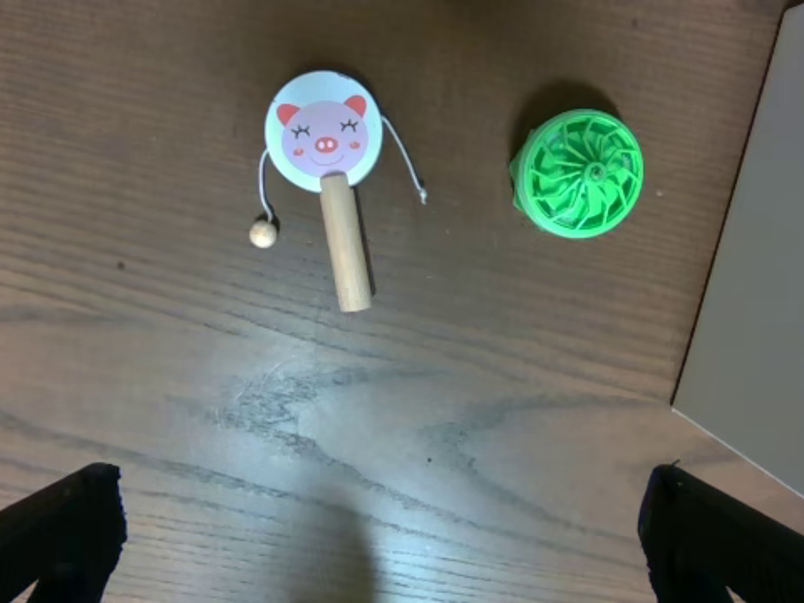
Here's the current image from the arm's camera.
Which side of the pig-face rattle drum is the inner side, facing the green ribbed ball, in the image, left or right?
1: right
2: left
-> 1
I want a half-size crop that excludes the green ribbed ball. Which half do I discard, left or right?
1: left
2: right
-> 2
